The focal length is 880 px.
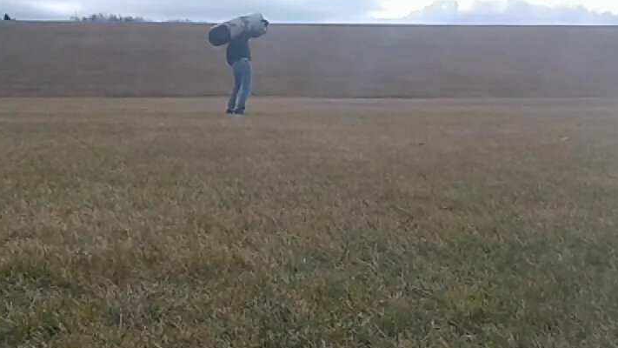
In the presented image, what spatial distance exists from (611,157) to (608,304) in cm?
554

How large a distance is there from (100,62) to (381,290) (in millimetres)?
40164

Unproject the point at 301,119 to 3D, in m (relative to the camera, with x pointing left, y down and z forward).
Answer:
(0.13, -0.89, 14.59)

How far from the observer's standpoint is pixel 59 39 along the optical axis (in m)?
48.1

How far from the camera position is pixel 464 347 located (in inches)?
119

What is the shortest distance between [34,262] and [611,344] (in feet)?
8.12

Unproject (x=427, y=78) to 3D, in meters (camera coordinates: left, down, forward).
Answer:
(-5.23, -4.20, 39.22)

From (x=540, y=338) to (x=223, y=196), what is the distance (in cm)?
316

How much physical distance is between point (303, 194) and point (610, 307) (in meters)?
2.86

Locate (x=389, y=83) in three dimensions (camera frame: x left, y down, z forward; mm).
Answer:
(-3456, -3873, 37874)

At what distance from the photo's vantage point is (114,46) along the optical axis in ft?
152

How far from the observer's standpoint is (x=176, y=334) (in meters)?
3.12

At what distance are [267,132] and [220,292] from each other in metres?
7.72

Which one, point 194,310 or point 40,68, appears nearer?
point 194,310

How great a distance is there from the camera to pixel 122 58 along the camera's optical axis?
141 feet

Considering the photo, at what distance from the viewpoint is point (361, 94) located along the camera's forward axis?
34.7 m

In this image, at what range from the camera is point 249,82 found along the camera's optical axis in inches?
634

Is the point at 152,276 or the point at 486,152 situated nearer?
the point at 152,276

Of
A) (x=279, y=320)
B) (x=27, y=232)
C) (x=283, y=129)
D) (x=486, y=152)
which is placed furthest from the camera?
(x=283, y=129)

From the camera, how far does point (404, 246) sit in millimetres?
4420

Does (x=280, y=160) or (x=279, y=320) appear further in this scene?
(x=280, y=160)

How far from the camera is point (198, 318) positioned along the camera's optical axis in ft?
10.8

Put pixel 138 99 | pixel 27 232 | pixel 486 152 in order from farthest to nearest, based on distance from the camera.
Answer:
pixel 138 99 → pixel 486 152 → pixel 27 232
